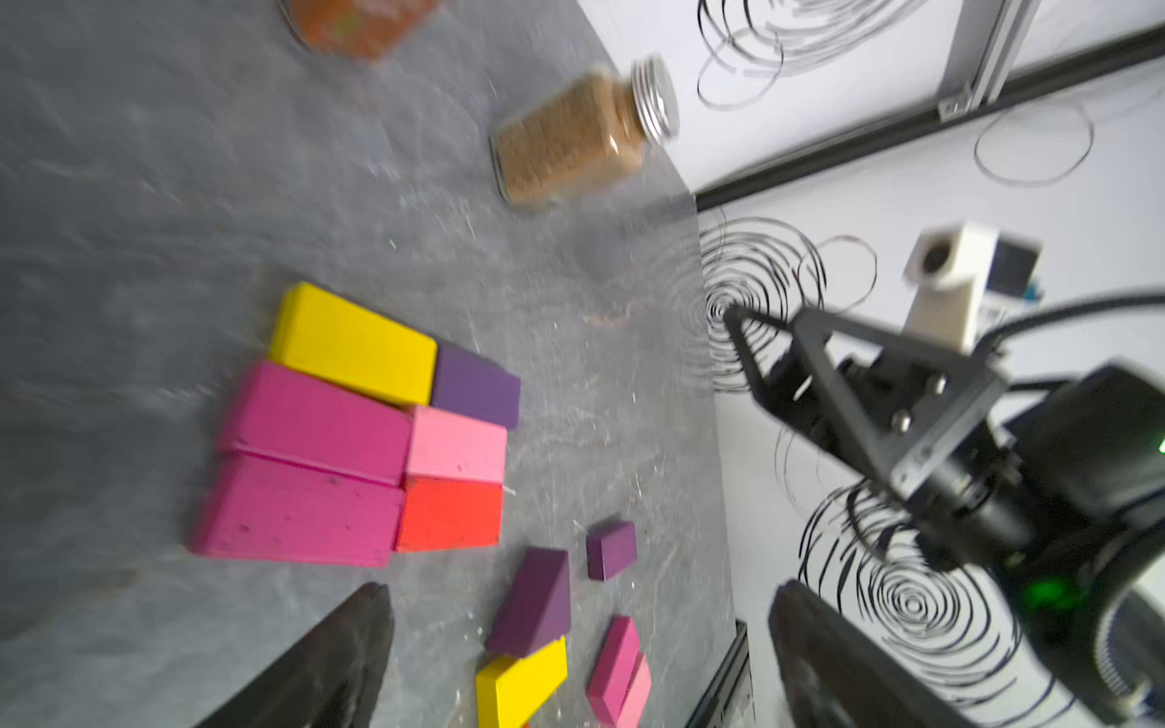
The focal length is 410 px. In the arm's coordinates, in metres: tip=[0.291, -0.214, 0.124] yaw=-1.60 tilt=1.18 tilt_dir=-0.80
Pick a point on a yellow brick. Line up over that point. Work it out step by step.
Yellow brick: at (334, 340)
Where the gripper would land: (334, 558)
Gap right in the image ~ -0.010 m
Gap up in the image ~ 0.074 m
Image right, in the arm's axes = (cos(yaw), sin(yaw)) = (cos(-1.60), sin(-1.60)) = (-0.029, -1.000)
Image up, in the arm's axes = (-sin(yaw), cos(yaw)) = (1.000, -0.029)
Move = gap right * image right + gap up * image up = -0.010 * (-0.029, -1.000) + 0.074 * (1.000, -0.029) = (0.074, 0.008) m
Goal = tip + move = (0.291, -0.214) + (0.074, 0.008) = (0.365, -0.206) m
Distance to move = sqrt(0.074**2 + 0.008**2) = 0.074 m
Lined up before moving (within 0.02 m)? 0.074 >= 0.02, so no
